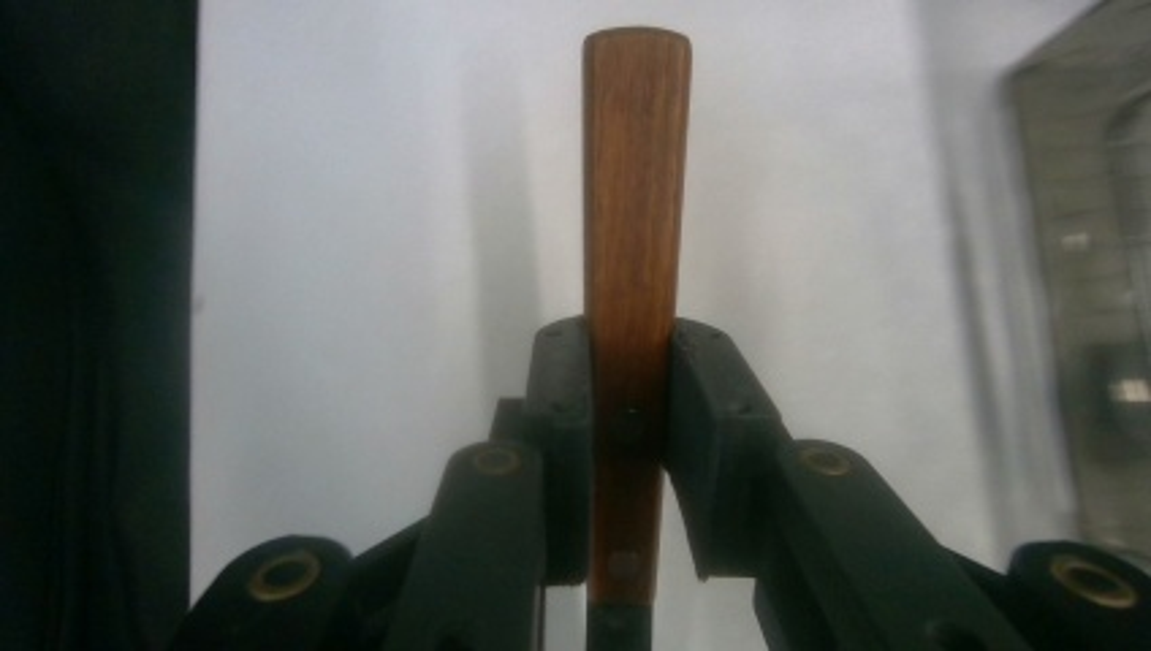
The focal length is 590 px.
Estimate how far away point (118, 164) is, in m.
0.161
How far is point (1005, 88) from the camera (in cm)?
18.1
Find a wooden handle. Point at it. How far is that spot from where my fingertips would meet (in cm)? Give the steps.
Where the fingertips would meet: at (621, 360), depth ≈ 11.2 cm
Wooden handle: at (636, 61), depth ≈ 7.6 cm
Ahead = object depth − fingertip depth = 7.6 − 11.2 = -3.6 cm
Right of the fingertips ≈ -0.1 cm
Down from the fingertips ≈ -4.1 cm
Distance = √(ahead² + right² + down²) = √((-3.6)² + (-0.1)² + (-4.1)²) = 5.5 cm
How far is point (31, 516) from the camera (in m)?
0.150
